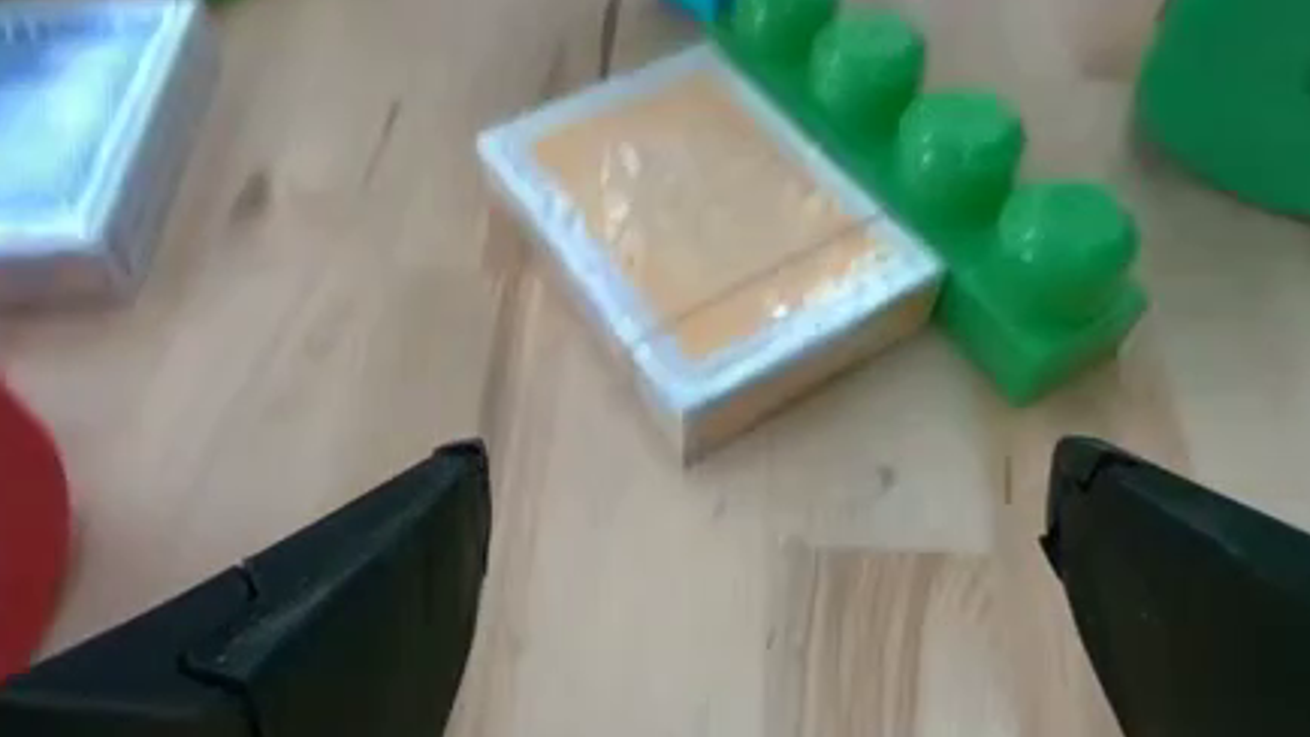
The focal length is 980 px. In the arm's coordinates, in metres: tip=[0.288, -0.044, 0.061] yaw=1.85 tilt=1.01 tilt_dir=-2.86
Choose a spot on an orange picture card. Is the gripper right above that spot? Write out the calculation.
Orange picture card: at (704, 237)
Going straight down, the gripper lands at: (748, 694)
Offset right in the image ≈ -0.008 m
Offset up in the image ≈ 0.088 m
Image right, in the arm's axes = (cos(yaw), sin(yaw)) = (cos(1.85), sin(1.85)) = (-0.276, 0.961)
Image up, in the arm's axes = (-sin(yaw), cos(yaw)) = (-0.961, -0.276)
Move = offset right × image right + offset up × image up = -0.008 × (-0.276, 0.961) + 0.088 × (-0.961, -0.276) = (-0.082, -0.032) m
Goal = tip + move = (0.288, -0.044) + (-0.082, -0.032) = (0.206, -0.076) m
Distance to move = √((-0.082)² + (-0.032)²) = 0.088 m
Lined up (within 0.02 m)? 0.088 ≥ 0.02, so no
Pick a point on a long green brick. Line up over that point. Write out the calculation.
Long green brick: at (931, 161)
Going straight down, the gripper lands at: (748, 694)
Offset right in the image ≈ 0.039 m
Offset up in the image ≈ 0.096 m
Image right, in the arm's axes = (cos(yaw), sin(yaw)) = (cos(1.85), sin(1.85)) = (-0.276, 0.961)
Image up, in the arm's axes = (-sin(yaw), cos(yaw)) = (-0.961, -0.276)
Move = offset right × image right + offset up × image up = 0.039 × (-0.276, 0.961) + 0.096 × (-0.961, -0.276) = (-0.103, 0.011) m
Goal = tip + move = (0.288, -0.044) + (-0.103, 0.011) = (0.185, -0.033) m
Distance to move = √((-0.103)² + 0.011²) = 0.104 m
Lined up to begin with (within 0.02 m)? 0.104 ≥ 0.02, so no
